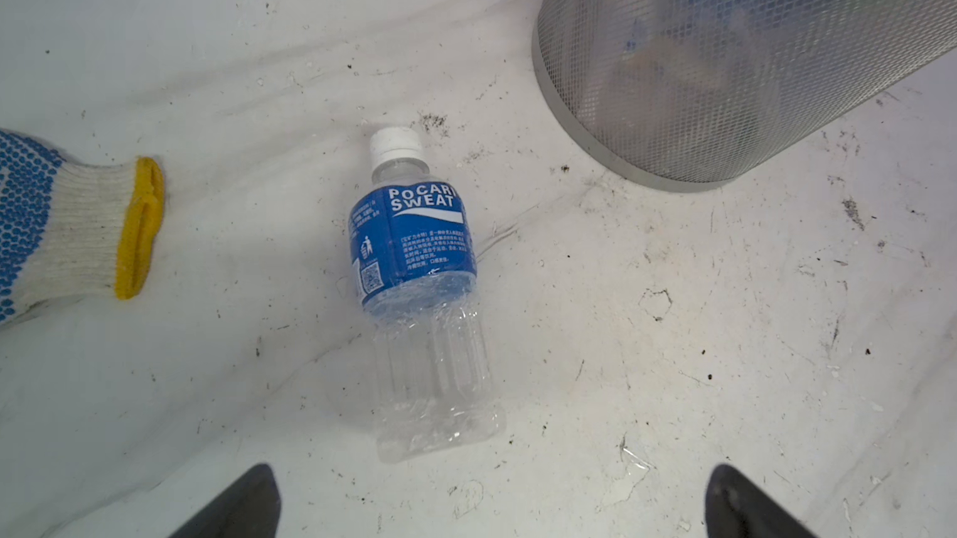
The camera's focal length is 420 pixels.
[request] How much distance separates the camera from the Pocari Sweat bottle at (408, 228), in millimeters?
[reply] 202 millimeters
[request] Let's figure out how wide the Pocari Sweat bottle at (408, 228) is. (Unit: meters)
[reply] 0.056 meters
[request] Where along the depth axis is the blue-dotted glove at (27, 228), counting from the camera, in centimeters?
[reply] 21.7 centimeters
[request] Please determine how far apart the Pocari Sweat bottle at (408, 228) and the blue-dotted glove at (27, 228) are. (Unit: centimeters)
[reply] 19.9 centimeters
